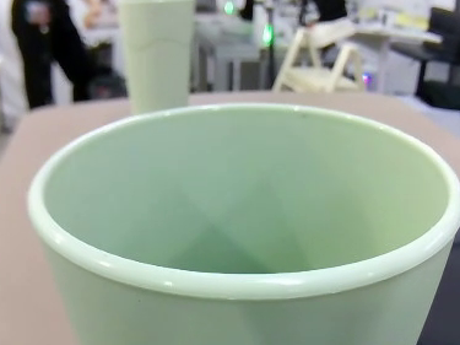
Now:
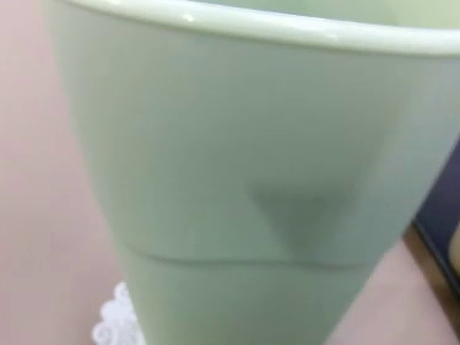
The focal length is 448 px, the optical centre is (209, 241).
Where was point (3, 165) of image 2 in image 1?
[29, 327]
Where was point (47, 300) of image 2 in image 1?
out of view
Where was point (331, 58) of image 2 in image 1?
moved
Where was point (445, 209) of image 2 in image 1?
out of view
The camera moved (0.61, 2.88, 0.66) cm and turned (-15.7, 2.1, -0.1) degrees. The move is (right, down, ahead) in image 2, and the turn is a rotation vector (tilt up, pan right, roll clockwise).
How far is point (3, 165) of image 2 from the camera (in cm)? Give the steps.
Same point in image 1: (29, 327)
Lens distortion: too large to triangulate
Estimated depth ≈ 25.4 cm
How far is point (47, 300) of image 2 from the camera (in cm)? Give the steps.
Same point in image 1: out of view, so can't triangulate
Estimated depth ≈ 19.6 cm
